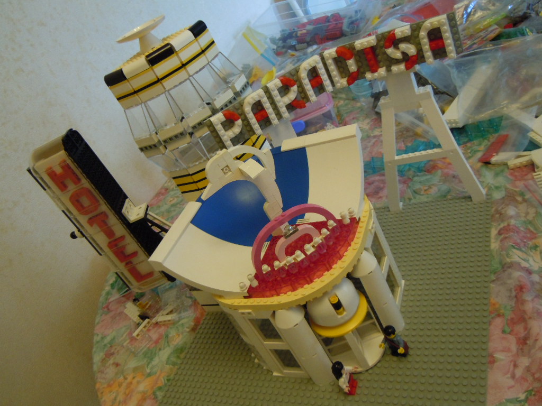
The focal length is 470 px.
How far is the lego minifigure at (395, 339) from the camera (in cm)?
48.4
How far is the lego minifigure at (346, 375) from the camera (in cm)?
47.6
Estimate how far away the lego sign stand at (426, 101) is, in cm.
60.3
